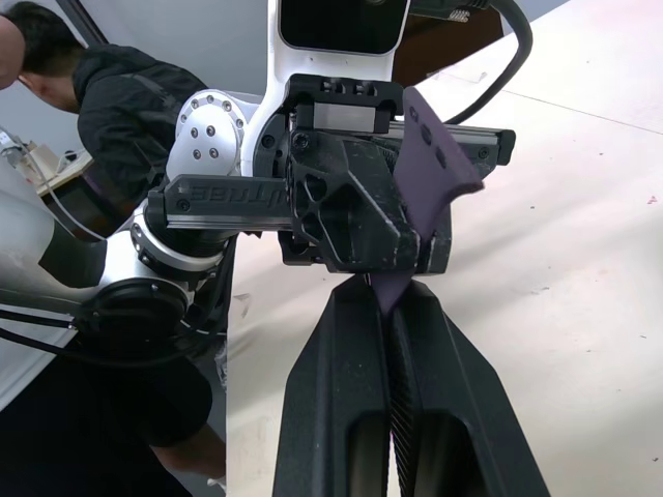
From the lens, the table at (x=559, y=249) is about 0.271m away.
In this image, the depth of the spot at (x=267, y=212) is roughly 0.127m.
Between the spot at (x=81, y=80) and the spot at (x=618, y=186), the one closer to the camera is the spot at (x=618, y=186).
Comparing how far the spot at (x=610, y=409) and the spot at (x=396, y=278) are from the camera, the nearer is the spot at (x=396, y=278).
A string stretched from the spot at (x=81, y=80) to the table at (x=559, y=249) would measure 1.077m.
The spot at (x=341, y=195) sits 0.090m from the camera.
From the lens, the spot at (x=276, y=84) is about 0.145m away.
